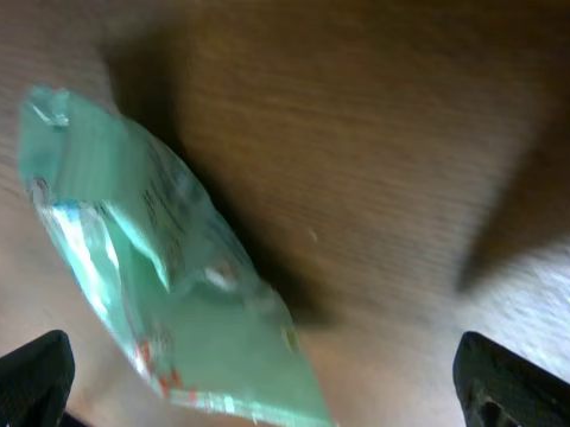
1. Can you tell if the point at <321, 133> is closer to the camera than the point at <20, 224>? Yes or no?
yes
2. How far does the green packet located at <166, 273> lie from the point of view of this shot? Tell me briefly.
Around 10.1 centimetres.
3. In the actual world, the green packet located at <166, 273> is how far from the point at <20, 224>? Tell me briefly.
Estimated: 15.9 centimetres.
4. Checking: how far is the point at <268, 185> from my camera right now? Tell me briefly.
The camera is 11.5 centimetres from the point at <268, 185>.
5. am i right that the point at <63, 75> is further from camera than the point at <149, 231>
Yes or no?
yes
